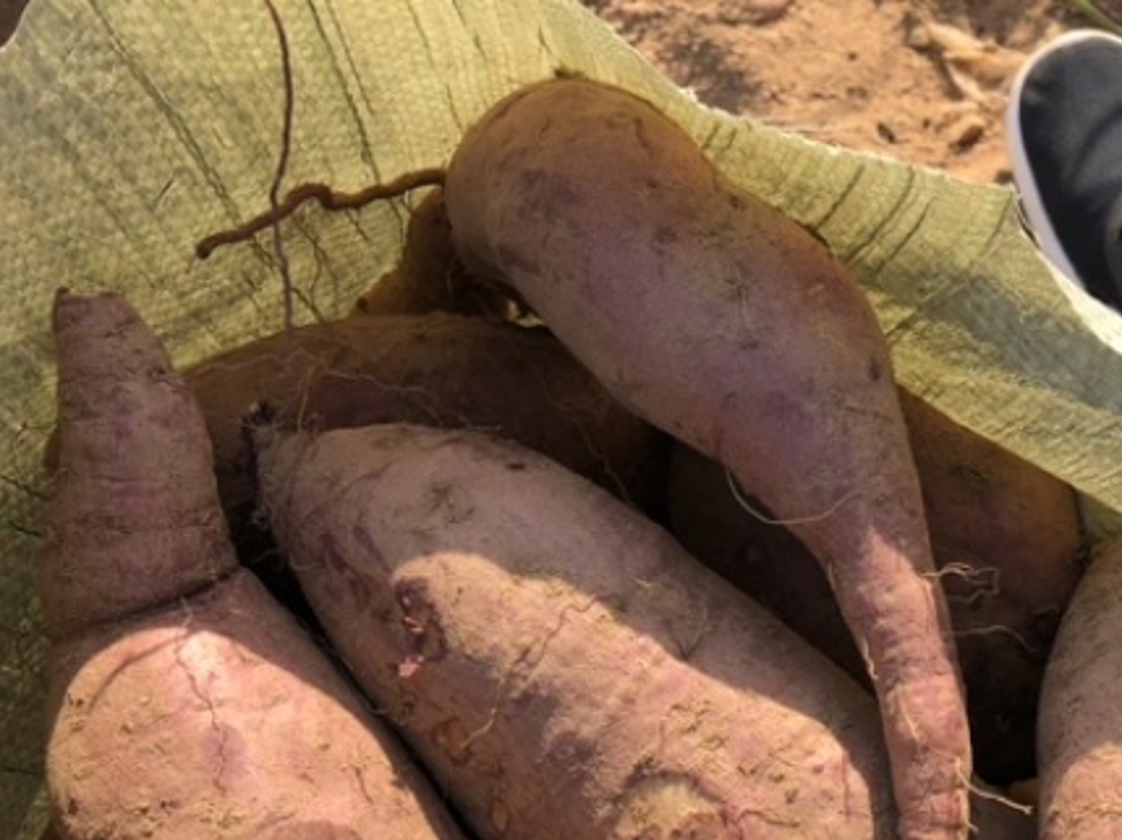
Tell me how far into the scene the purple-skinned sweet potato at pixel column 749, row 406 sits, measured from the camera. (in inches) Round it.
about 24 in

